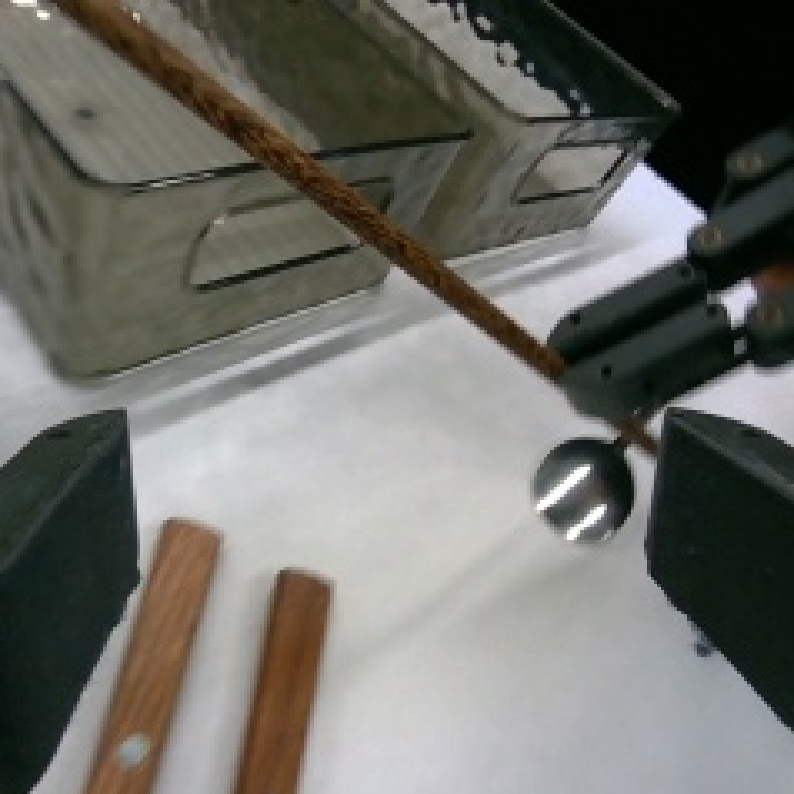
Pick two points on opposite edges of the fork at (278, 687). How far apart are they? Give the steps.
Real size: about 1.3 cm
Endpoints: (258, 683), (311, 694)
Apparent size = sqrt((311 - 258)^2 + (694 - 683)^2) = 54 px
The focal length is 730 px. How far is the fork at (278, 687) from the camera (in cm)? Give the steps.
Depth = focal length * real size / apparent size = 730 * 1.3 / 54 = 17.6 cm
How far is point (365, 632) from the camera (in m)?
0.21
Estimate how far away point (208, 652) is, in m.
0.19
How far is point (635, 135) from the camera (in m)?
0.35
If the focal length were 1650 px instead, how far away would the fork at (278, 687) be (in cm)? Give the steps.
Depth = focal length * real size / apparent size = 1650 * 1.3 / 54 = 39.7 cm
